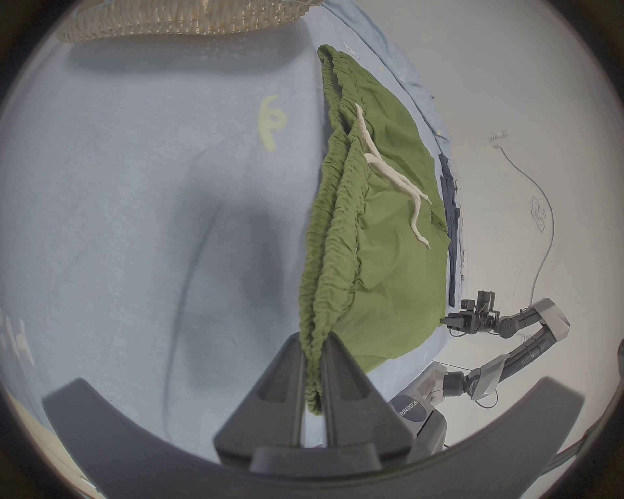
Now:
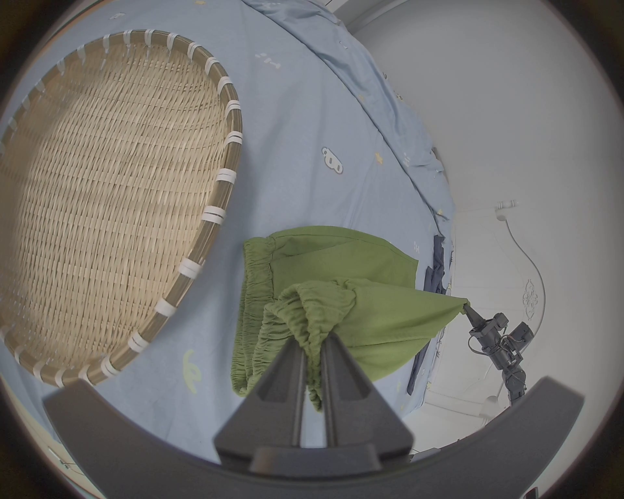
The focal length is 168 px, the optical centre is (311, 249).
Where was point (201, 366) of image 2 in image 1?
[283, 117]
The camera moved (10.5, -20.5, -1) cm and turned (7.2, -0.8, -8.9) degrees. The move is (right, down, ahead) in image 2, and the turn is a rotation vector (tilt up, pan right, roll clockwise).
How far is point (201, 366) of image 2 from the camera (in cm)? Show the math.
In image 1: (283, 117)
Lens distortion: too large to triangulate
Depth by eye ≈ 12.7 cm
